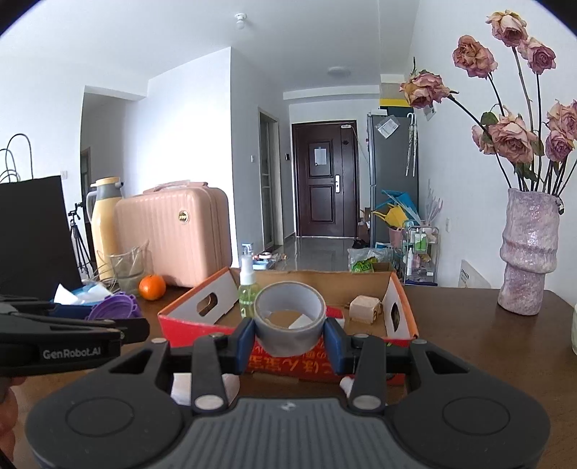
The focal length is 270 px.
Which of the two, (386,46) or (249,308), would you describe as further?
(386,46)

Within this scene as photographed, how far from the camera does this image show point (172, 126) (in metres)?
2.784

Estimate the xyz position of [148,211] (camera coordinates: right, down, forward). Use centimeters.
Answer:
(-33.4, -11.6, 56.7)

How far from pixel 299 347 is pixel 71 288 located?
24.72 inches

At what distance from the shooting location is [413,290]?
1.795 ft

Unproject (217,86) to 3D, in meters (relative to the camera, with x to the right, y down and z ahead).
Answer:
(-0.816, -1.979, 2.496)

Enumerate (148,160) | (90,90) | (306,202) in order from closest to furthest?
1. (90,90)
2. (148,160)
3. (306,202)

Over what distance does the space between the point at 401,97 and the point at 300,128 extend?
2.059 m

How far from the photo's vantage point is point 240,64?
2.586m

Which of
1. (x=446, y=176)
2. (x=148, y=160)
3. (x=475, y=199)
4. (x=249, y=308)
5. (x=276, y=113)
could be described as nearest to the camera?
(x=249, y=308)

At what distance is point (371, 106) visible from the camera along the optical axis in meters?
3.945

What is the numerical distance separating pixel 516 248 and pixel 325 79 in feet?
13.865

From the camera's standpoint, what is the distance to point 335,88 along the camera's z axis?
3.813 metres

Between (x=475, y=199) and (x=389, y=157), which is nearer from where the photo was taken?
(x=475, y=199)

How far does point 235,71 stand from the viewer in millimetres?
2508

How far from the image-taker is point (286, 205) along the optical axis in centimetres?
450.4

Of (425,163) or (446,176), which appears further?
(425,163)

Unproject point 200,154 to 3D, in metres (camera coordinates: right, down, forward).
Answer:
(-1.014, -1.206, 2.778)

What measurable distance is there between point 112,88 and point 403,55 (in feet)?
11.538

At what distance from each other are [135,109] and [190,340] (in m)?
3.960

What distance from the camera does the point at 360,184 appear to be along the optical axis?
4458 millimetres

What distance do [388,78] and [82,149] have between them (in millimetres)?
5071

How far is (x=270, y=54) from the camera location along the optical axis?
2608mm
